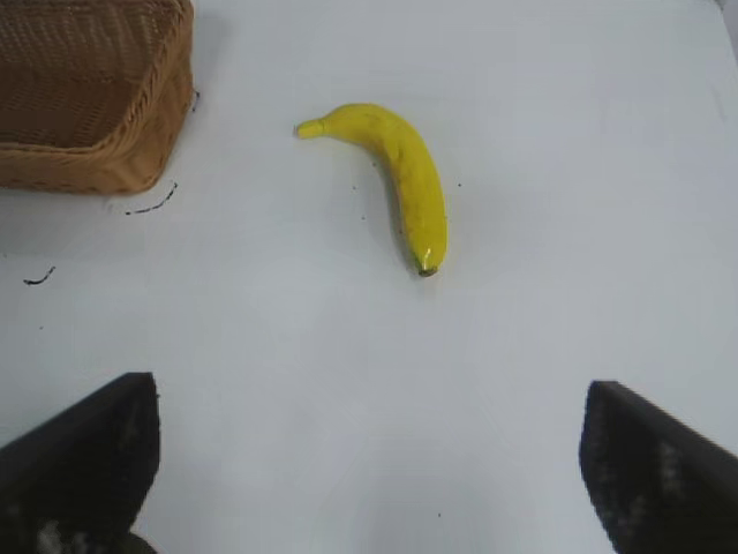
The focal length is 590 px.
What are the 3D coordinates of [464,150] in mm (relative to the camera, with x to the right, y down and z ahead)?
(77, -96, 501)

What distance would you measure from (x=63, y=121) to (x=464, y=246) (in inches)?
14.71

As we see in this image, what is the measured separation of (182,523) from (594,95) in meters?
0.467

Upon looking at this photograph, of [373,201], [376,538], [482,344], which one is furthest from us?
[373,201]

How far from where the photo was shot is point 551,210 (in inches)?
18.21

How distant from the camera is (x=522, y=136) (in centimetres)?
50.6

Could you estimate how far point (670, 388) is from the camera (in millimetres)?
382

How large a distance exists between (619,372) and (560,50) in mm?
325

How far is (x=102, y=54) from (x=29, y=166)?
0.528ft

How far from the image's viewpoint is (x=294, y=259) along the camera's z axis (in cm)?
45.0

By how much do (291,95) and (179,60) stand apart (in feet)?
0.352

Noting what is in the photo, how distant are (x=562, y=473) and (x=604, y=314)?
116mm

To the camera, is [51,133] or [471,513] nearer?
[471,513]

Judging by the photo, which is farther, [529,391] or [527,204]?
[527,204]

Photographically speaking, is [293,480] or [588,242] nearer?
[293,480]

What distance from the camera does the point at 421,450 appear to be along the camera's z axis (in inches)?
14.53

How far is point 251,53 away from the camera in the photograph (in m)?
0.585

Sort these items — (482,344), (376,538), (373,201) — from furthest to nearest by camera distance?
(373,201), (482,344), (376,538)

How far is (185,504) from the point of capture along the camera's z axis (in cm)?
36.0

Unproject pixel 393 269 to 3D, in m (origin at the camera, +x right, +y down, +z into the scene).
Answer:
(0.016, 0.004, 0.441)

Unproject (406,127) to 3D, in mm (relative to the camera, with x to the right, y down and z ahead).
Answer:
(27, -110, 474)

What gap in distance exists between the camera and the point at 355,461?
0.368 metres

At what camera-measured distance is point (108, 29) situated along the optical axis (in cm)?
51.9
